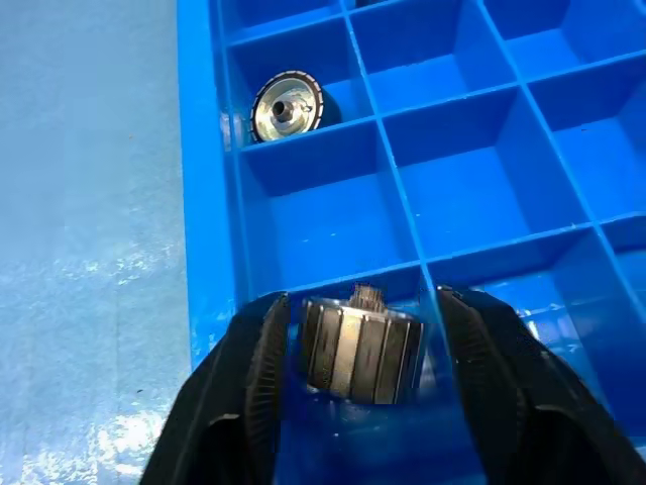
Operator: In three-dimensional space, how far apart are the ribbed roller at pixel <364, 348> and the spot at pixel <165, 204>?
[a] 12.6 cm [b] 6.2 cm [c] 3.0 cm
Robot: a
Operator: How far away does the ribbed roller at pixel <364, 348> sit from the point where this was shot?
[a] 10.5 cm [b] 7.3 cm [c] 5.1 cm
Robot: a
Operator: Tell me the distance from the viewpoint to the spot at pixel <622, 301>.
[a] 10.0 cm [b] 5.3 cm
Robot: a
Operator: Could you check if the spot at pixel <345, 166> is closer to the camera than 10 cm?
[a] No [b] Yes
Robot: a
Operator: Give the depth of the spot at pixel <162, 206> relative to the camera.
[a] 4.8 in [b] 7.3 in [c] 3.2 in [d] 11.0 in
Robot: b
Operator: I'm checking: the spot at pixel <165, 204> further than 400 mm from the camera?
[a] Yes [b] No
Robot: b
